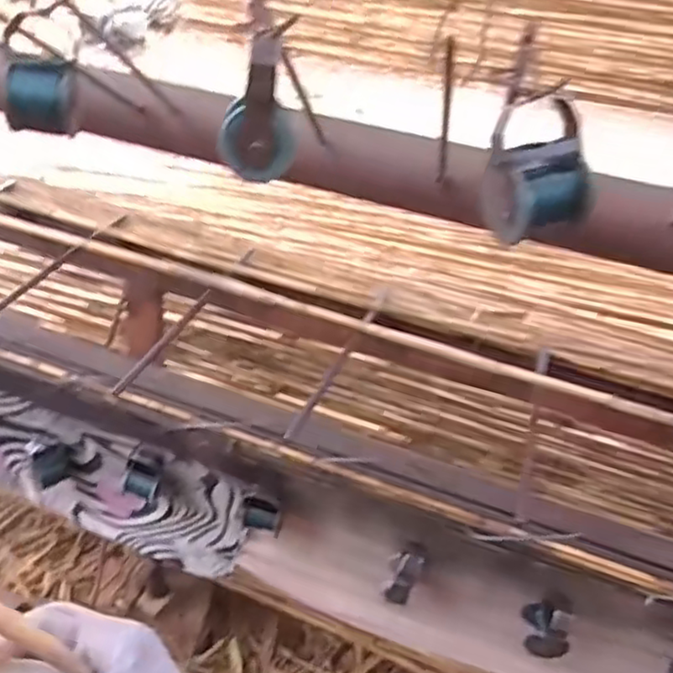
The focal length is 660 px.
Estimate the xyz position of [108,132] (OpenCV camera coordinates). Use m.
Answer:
(-0.254, -0.225, 0.728)

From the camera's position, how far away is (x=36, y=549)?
1445mm

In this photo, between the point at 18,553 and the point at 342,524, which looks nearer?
the point at 342,524

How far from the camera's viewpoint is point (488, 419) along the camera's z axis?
3.279ft

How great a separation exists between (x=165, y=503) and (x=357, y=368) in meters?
0.339

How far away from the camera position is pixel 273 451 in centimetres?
76.2

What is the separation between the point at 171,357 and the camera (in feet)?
3.461

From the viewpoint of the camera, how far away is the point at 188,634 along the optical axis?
4.288ft

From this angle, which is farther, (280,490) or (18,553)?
(18,553)

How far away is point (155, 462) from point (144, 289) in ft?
0.747

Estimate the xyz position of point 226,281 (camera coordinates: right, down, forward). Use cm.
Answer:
(-11.2, -5.5, 66.9)

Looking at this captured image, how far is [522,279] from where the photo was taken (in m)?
2.646

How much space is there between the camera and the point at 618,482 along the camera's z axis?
964mm

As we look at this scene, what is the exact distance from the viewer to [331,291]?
0.716 metres

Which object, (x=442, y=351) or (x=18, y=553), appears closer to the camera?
(x=442, y=351)

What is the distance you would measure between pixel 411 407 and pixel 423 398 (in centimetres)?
2.9

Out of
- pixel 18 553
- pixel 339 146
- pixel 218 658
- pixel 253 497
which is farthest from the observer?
pixel 18 553

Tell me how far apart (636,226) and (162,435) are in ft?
1.847

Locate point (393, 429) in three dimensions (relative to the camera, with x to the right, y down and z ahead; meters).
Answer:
(0.083, 0.142, 1.016)

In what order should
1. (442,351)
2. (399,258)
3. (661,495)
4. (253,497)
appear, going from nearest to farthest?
(442,351) < (253,497) < (661,495) < (399,258)

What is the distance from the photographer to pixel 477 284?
8.114 feet

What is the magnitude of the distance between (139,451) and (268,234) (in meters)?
1.985

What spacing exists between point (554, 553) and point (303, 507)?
0.282 metres
